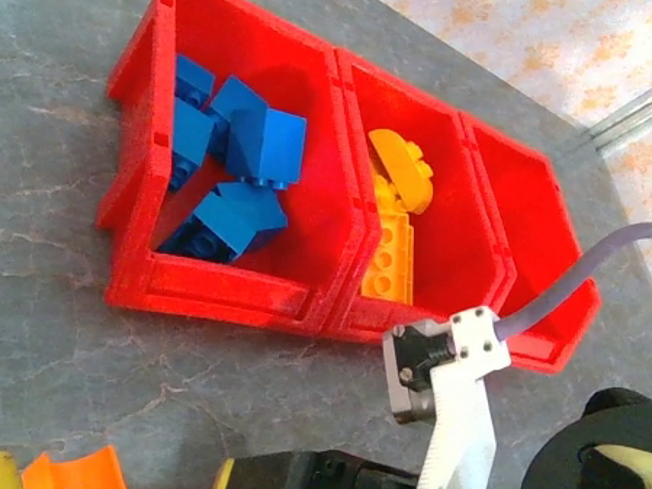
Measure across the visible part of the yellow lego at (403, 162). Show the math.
Physical size ≈ 6.1 cm
Edges: (386, 129), (427, 206)
Size in pixels = sqrt((427 - 386)^2 + (206 - 129)^2) = 87 px
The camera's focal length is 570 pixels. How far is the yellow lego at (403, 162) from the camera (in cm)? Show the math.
Depth = focal length * physical size / size in pixels = 570 * 6.1 / 87 = 40.0 cm
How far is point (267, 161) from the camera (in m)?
0.320
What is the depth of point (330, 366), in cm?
35.3
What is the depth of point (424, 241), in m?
0.417
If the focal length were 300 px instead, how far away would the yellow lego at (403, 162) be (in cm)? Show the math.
Depth = focal length * physical size / size in pixels = 300 * 6.1 / 87 = 21.0 cm
